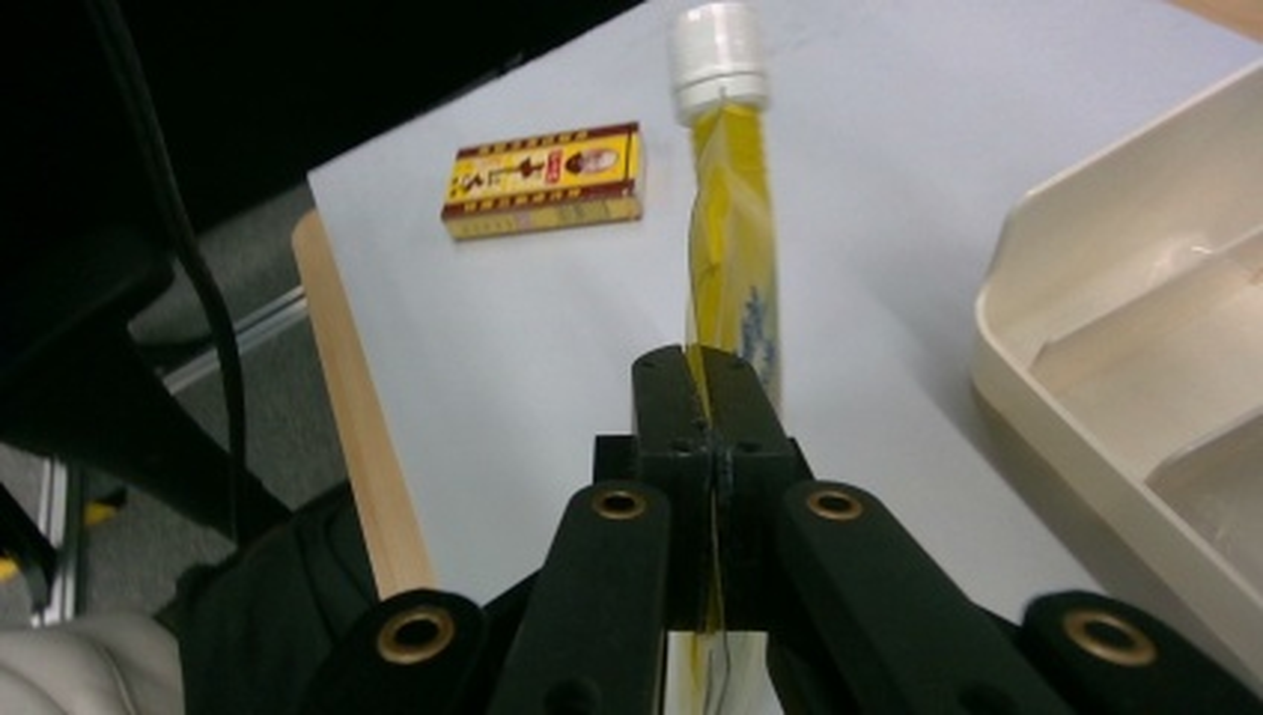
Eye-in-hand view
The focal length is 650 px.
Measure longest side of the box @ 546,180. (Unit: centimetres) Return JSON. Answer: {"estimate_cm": 12}
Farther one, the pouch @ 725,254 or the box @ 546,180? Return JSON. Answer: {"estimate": "box"}
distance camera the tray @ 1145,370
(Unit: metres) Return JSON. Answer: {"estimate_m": 0.26}
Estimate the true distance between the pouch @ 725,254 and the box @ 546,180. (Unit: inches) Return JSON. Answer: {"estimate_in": 11}
